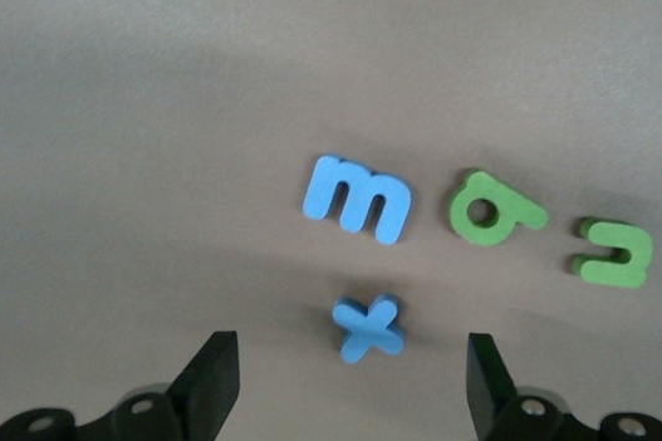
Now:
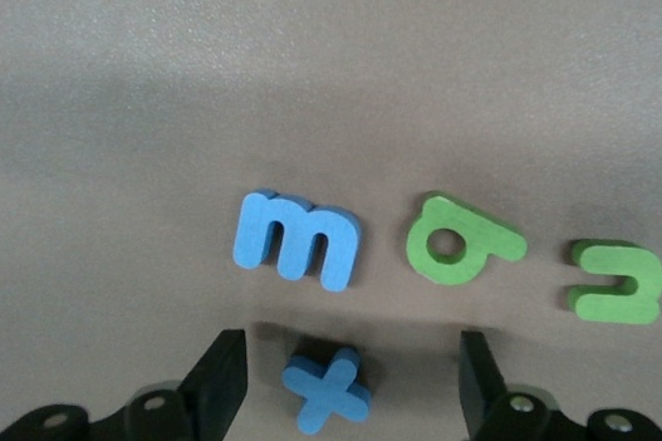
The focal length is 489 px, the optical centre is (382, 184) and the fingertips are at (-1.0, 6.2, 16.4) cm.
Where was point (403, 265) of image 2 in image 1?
[444, 226]
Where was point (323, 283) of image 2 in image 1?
[377, 236]
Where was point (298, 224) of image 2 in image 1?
[362, 185]
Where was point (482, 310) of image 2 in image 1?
[505, 269]
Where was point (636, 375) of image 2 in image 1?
[619, 330]
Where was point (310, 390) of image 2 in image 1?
[355, 325]
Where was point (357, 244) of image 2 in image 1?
[409, 206]
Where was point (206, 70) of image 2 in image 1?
[292, 48]
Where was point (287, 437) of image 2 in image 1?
[330, 365]
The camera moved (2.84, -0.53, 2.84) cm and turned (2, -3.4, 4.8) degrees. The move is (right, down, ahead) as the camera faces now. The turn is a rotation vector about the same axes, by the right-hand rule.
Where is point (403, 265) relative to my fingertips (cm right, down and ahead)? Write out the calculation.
In image 1: (444, 226)
Lens distortion: small
With the camera's turn undone = (444, 226) rotated by (-2, 3.4, -4.8) degrees = (478, 237)
Shift in x = 478 - 403 = 75 px
Pixels from centre = 478 - 382 = 96 px
Depth = (focal length · move right - pixels from centre · move ahead) / shift = (489 · 2.84 - 96 · 2.84) / 75 = (1388.76 - 272.64) / 75 = 1116.12 / 75 = 14.9 cm
Right of the camera = (x - centre x) · depth / focal length = (403 - 382) · 14.9 / 489 = 0.6 cm
Down from the camera = (y - centre y) · depth / focal length = (265 - 184) · 14.9 / 489 = 2.5 cm
From the fingertips = (right, down, depth) - fingertips = (0.6, 2.5, 14.9) - (-1.0, 6.2, 16.4) = (1.6, -3.7, -1.5) cm
Would closing now pinch that exact spot? no
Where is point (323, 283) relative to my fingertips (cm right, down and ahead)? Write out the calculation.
In image 1: (377, 236)
Lens distortion: small
With the camera's turn undone = (377, 236) rotated by (-2, 3.4, -4.8) degrees = (411, 252)
Shift in x = 411 - 323 = 88 px
Pixels from centre = 411 - 382 = 29 px
Depth = (focal length · move right - pixels from centre · move ahead) / shift = (489 · 2.84 - 29 · 2.84) / 88 = (1388.76 - 82.36) / 88 = 1306.4 / 88 = 14.8 cm
Right of the camera = (x - centre x) · depth / focal length = (323 - 382) · 14.8 / 489 = -1.8 cm
Down from the camera = (y - centre y) · depth / focal length = (283 - 184) · 14.8 / 489 = 3.0 cm
From the fingertips = (right, down, depth) - fingertips = (-1.8, 3.0, 14.8) - (-1.0, 6.2, 16.4) = (-0.8, -3.2, -1.6) cm
Would closing now pinch that exact spot? no
